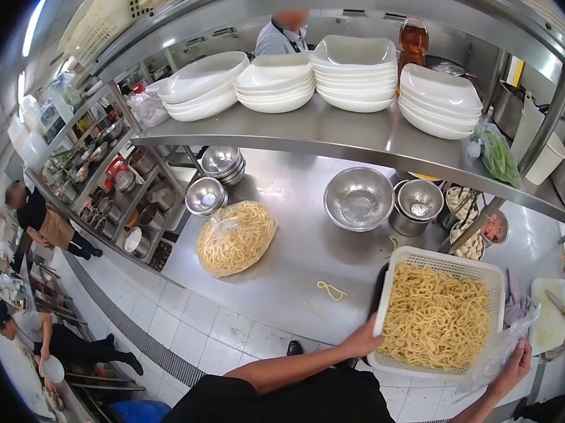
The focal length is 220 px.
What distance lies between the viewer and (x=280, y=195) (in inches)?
35.06

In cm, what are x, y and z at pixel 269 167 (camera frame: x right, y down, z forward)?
(-6.4, -21.0, 101.1)

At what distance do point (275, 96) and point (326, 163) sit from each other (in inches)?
23.82

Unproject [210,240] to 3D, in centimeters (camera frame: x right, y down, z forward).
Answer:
(-23.5, 9.4, 67.0)

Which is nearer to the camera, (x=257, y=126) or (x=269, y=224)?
(x=257, y=126)

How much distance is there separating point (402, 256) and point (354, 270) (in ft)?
0.543

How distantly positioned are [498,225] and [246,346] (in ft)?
5.319

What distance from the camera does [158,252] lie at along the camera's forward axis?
5.423 feet

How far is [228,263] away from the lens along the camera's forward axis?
0.659 m

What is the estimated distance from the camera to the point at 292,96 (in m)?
0.362

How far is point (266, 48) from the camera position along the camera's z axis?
72.8 centimetres

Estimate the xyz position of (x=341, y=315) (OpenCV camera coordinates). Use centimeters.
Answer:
(17.5, 31.6, 58.1)

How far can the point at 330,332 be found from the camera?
22.36 inches

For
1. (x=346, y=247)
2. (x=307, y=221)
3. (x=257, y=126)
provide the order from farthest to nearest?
(x=307, y=221) → (x=346, y=247) → (x=257, y=126)

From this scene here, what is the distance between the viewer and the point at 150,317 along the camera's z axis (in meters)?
1.591

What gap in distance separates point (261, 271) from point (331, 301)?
260 millimetres

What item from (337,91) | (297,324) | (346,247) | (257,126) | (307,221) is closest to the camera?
(337,91)

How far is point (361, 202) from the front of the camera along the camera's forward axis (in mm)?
739

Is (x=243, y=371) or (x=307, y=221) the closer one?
(x=243, y=371)

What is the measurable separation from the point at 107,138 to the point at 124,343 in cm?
182.8

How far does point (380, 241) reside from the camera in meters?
0.698

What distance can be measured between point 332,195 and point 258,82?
479 millimetres

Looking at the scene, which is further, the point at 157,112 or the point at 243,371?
the point at 157,112
